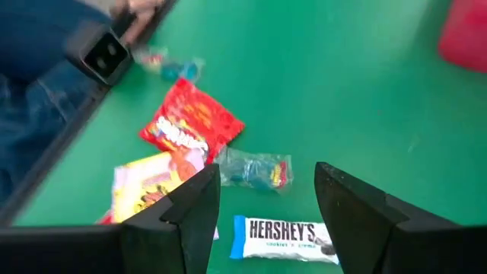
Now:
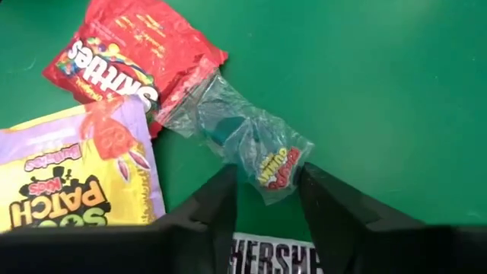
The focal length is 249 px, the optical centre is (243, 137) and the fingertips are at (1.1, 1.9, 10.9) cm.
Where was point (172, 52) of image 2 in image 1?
[214, 124]
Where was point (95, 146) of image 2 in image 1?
[177, 174]
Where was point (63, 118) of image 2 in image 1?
[159, 159]
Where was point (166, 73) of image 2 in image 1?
[211, 136]
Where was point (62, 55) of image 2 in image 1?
[152, 124]
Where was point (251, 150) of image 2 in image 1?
[262, 174]
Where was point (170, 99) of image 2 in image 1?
[214, 150]
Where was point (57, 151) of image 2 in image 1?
[157, 177]
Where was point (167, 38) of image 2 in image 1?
[212, 116]
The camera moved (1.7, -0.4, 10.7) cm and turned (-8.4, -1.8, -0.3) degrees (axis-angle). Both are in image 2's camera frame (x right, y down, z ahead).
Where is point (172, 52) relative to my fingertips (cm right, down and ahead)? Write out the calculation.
Match in image 1: (214, 124)
Lens distortion: small
With the camera's turn undone = (214, 124) rotated by (8.4, 1.8, 0.3) degrees = (222, 87)
Parallax in x = 222 - 172 = 50 px
Pixels from centre = 222 - 243 = -21 px
Depth = (focal length × move right - pixels from centre × move ahead) / parallax = (249 × 1.7 - (-21) × 10.7) / 50 = (423.3 - (-224.7)) / 50 = 648 / 50 = 13.0 cm
Right of the camera = (x - centre x) × depth / focal length = (172 - 243) × 13.0 / 249 = -3.7 cm
Down from the camera = (y - centre y) × depth / focal length = (52 - 137) × 13.0 / 249 = -4.4 cm
Offset = (right, down, depth) - fingertips = (-3.7, -4.4, 13.0) - (1.1, 1.9, 10.9) = (-4.8, -6.3, 2.1) cm
Between the fingers? no
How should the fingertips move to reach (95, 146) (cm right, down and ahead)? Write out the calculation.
Match in image 1: (177, 174)
Lens distortion: small
With the camera's turn undone = (177, 174) rotated by (8.4, 1.8, 0.3) degrees = (186, 137)
Parallax in x = 186 - 95 = 91 px
Pixels from centre = 186 - 243 = -57 px
Depth = (focal length × move right - pixels from centre × move ahead) / parallax = (249 × 1.7 - (-57) × 10.7) / 91 = (423.3 - (-609.9)) / 91 = 1033.2 / 91 = 11.4 cm
Right of the camera = (x - centre x) × depth / focal length = (95 - 243) × 11.4 / 249 = -6.8 cm
Down from the camera = (y - centre y) × depth / focal length = (146 - 137) × 11.4 / 249 = 0.4 cm
Offset = (right, down, depth) - fingertips = (-6.8, 0.4, 11.4) - (1.1, 1.9, 10.9) = (-7.9, -1.5, 0.5) cm
Between the fingers? no
